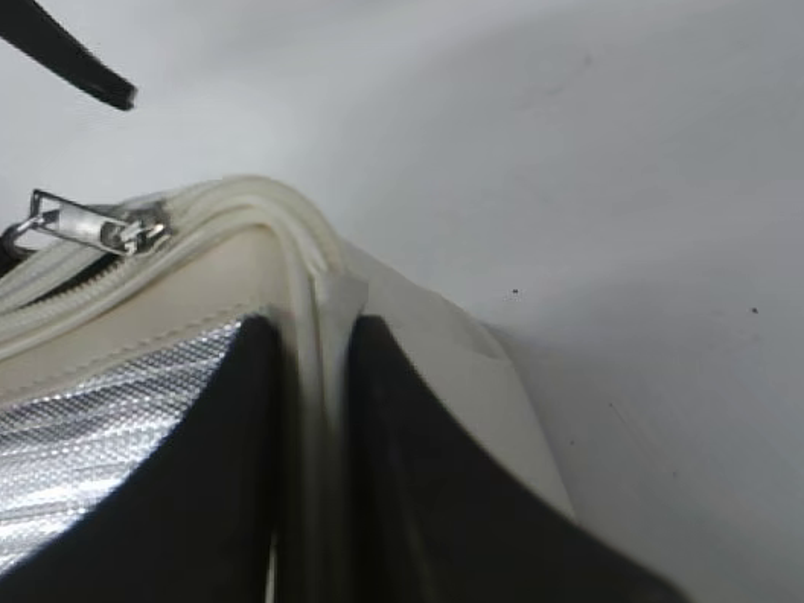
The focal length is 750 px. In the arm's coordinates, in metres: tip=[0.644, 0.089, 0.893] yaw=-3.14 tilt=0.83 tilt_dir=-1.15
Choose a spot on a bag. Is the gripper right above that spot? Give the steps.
Bag: pixel (203, 413)
Spot straight below the gripper: (467, 418)
Offset right in the image ≈ 0.000 m
Offset up in the image ≈ -0.007 m
Image right, in the arm's axes = (cos(yaw), sin(yaw)) = (cos(-3.14), sin(-3.14)) = (-1.000, -0.002)
Image up, in the arm's axes = (-sin(yaw), cos(yaw)) = (0.002, -1.000)
Move = offset right * image right + offset up * image up = 0.000 * (-1.000, -0.002) + (-0.007) * (0.002, -1.000) = (0.000, 0.007) m
Target = tip + move = (0.644, 0.089) + (0.000, 0.007) = (0.644, 0.096) m
Length of the move = sqrt(0.000^2 + 0.007^2) = 0.007 m
Lined up (within 0.02 m)? 0.007 < 0.02, so yes
